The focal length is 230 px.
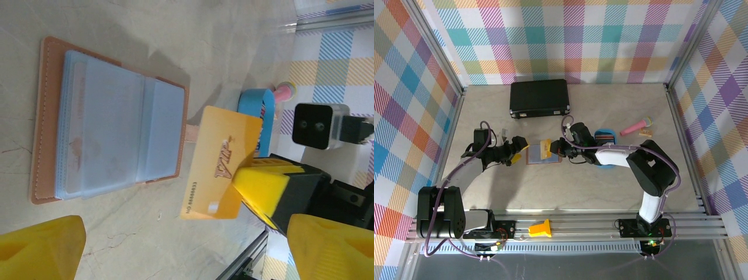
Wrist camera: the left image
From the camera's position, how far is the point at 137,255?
23.7 centimetres

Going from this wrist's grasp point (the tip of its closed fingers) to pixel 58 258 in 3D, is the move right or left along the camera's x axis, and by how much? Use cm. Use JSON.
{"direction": "left", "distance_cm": 4.2}

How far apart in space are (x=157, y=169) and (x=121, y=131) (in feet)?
0.210

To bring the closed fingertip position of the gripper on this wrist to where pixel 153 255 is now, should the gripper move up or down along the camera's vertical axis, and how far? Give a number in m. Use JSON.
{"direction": "down", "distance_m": 0.095}

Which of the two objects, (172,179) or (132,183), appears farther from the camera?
(172,179)

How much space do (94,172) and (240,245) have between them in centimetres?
49.5

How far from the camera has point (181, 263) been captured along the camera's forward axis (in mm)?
317

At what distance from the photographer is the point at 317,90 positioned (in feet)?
2.525

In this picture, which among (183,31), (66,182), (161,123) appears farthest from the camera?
(183,31)

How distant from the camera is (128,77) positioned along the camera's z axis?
0.182 meters

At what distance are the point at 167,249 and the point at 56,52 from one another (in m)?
0.244

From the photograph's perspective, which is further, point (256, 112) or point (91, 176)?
point (256, 112)

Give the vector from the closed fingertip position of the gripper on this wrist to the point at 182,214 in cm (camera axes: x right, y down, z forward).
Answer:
(-0.2, 2.0, 7.9)

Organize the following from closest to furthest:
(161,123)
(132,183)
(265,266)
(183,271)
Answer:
(132,183), (161,123), (183,271), (265,266)

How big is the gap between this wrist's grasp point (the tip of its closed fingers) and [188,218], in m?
0.085

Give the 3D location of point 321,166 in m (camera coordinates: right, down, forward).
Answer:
(0.132, 0.024, 0.219)

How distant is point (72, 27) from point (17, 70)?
46mm

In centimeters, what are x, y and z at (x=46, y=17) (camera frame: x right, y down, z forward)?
(-8.2, -7.4, 13.6)

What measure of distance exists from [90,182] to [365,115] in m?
0.827

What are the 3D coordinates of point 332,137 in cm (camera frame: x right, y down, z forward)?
(13.2, -0.2, 20.1)

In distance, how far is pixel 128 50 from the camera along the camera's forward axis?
191 millimetres

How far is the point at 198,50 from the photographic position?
0.922 feet

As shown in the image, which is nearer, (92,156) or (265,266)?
(92,156)

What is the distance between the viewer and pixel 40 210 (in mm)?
148

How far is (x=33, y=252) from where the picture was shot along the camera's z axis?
64 mm

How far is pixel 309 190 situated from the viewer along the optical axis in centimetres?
18.2

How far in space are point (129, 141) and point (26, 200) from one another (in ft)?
0.267
